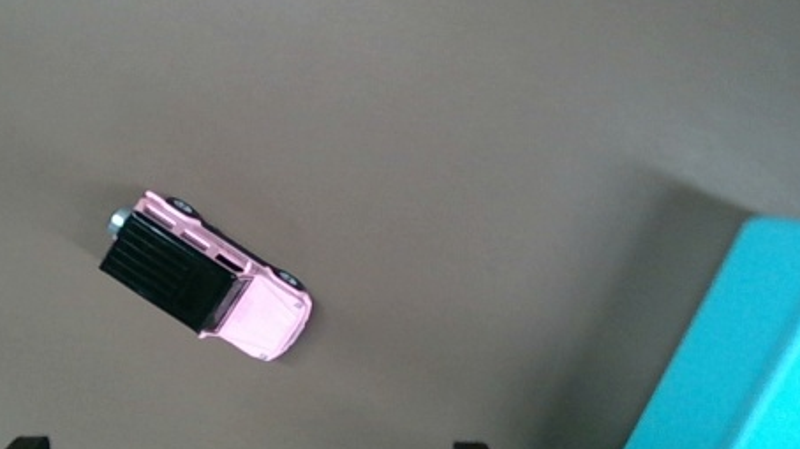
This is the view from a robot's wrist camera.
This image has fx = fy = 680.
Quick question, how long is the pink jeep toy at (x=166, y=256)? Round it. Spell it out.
thirteen centimetres
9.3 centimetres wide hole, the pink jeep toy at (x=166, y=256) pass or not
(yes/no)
yes
